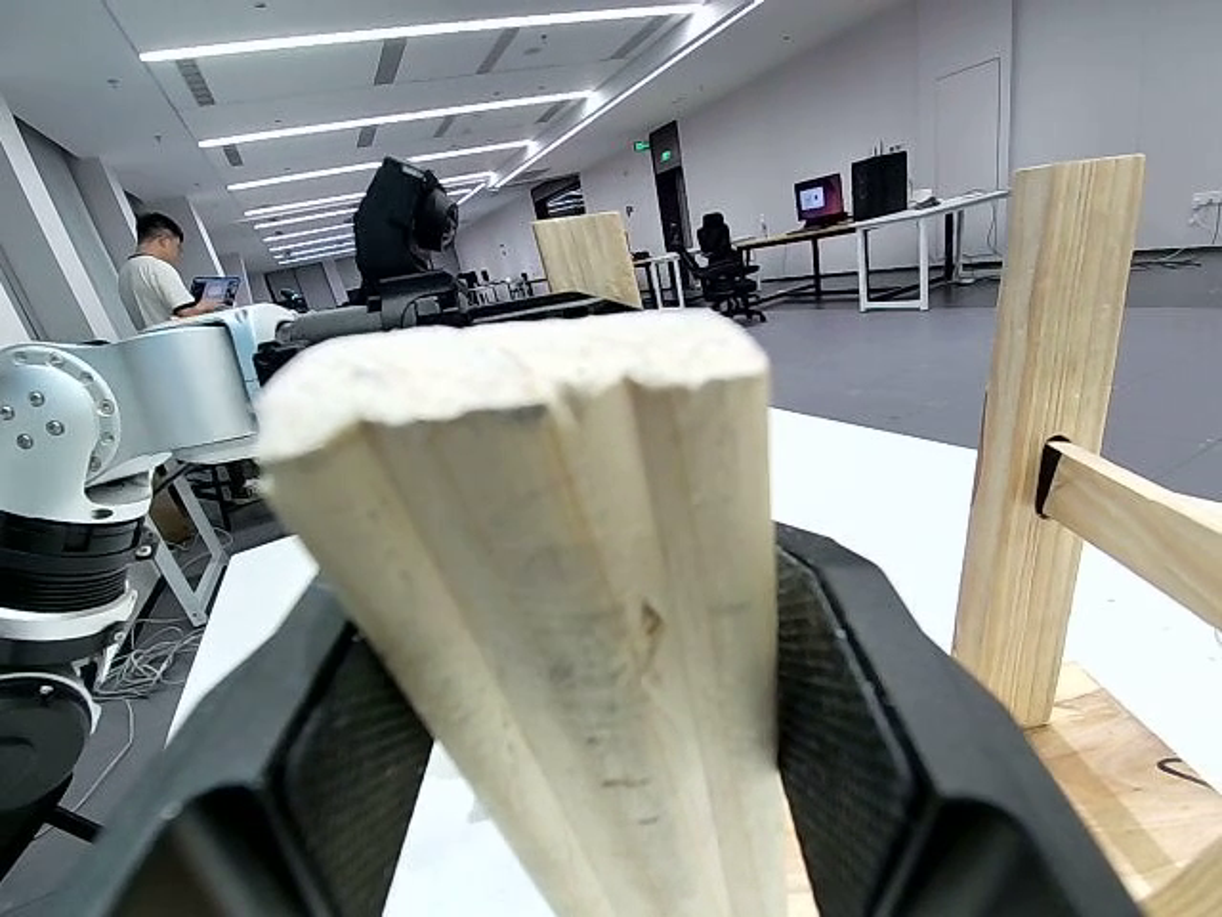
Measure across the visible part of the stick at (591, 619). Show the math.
True span ≈ 4.5 cm
Edge pixels: (362, 628), (775, 612)
Apparent span = √((775 - 362)² + (628 - 612)²) = 413 px
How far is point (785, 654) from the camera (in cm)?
7.1
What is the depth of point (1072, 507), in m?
0.192
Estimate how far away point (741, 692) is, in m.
0.070
